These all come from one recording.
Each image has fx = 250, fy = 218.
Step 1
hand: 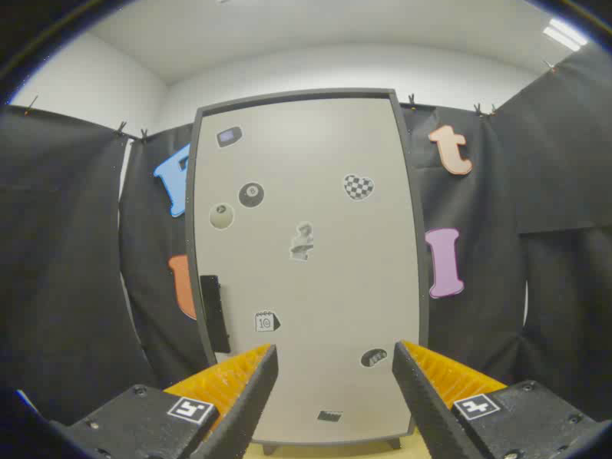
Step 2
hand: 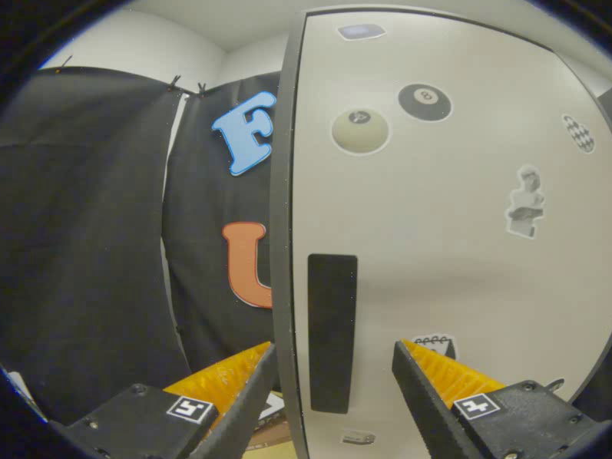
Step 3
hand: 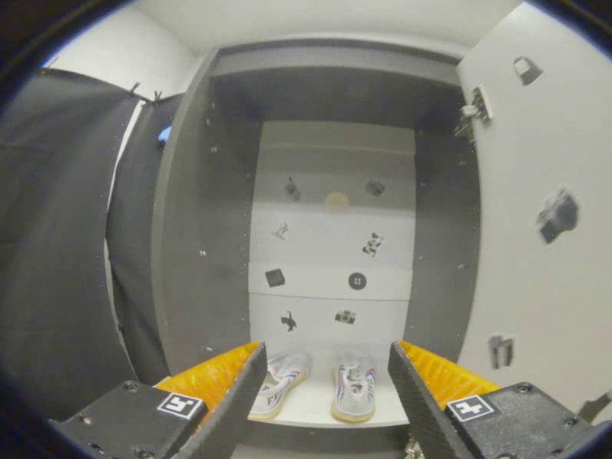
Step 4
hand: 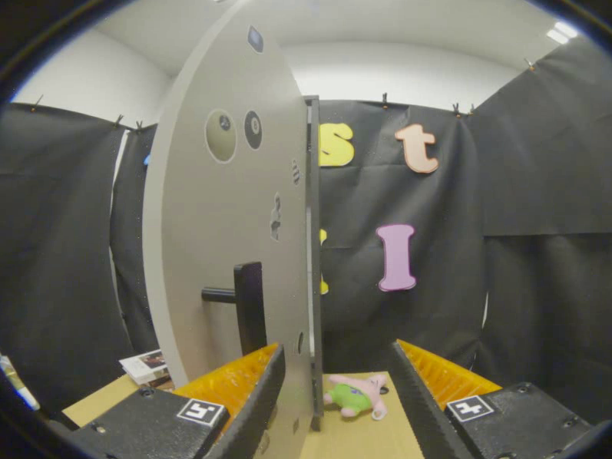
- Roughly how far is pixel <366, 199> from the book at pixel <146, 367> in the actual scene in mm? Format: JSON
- {"value_mm": 1118}
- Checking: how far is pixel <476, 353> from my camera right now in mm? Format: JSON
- {"value_mm": 776}
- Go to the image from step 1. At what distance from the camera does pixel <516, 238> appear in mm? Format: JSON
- {"value_mm": 767}
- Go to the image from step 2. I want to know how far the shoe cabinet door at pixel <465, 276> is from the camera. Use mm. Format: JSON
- {"value_mm": 157}
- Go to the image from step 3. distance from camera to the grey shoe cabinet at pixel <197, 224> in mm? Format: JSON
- {"value_mm": 309}
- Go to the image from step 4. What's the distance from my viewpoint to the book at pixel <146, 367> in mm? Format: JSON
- {"value_mm": 589}
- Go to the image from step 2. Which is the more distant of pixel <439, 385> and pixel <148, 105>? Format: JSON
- {"value": "pixel <148, 105>"}
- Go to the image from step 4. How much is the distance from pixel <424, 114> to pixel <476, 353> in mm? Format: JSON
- {"value_mm": 1302}
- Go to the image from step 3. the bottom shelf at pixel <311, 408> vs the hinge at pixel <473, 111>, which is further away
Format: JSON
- {"value": "bottom shelf"}
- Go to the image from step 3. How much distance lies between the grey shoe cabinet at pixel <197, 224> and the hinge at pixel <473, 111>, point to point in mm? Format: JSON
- {"value_mm": 407}
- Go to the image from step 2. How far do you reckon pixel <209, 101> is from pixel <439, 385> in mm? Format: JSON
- {"value_mm": 1396}
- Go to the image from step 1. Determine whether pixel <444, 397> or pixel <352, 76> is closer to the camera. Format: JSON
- {"value": "pixel <444, 397>"}
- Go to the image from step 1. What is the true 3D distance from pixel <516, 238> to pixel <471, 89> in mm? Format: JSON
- {"value_mm": 1242}
